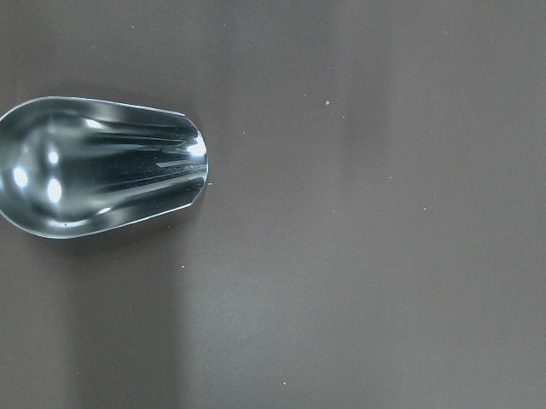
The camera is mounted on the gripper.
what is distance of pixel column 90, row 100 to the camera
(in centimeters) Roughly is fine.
28
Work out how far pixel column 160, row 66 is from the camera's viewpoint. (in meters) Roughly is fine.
0.31
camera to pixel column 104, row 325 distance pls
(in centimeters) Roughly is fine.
33
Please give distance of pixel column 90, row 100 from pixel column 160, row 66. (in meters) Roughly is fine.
0.06
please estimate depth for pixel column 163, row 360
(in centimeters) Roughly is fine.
33
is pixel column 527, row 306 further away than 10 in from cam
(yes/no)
yes
